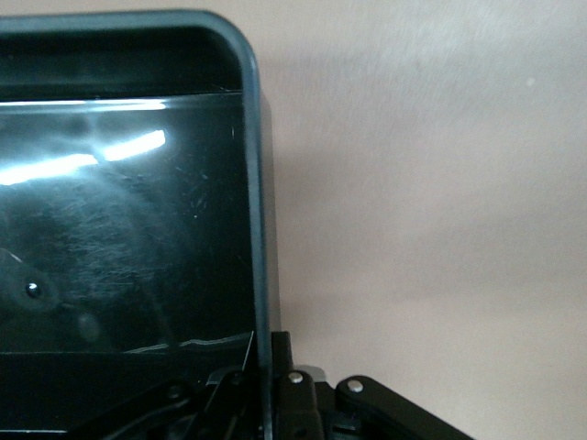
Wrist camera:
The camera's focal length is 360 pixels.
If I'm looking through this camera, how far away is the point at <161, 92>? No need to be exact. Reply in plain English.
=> Its depth is about 18 centimetres.
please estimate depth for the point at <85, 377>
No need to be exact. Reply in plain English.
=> About 21 centimetres from the camera.
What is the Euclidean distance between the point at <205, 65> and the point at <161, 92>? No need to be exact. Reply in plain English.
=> Just about 6 centimetres.
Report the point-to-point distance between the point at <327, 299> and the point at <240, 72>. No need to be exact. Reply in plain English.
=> It comes to 16 centimetres.
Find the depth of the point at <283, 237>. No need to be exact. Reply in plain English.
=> The point at <283, 237> sits about 21 centimetres away.
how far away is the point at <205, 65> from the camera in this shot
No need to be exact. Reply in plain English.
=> It's 12 centimetres away.
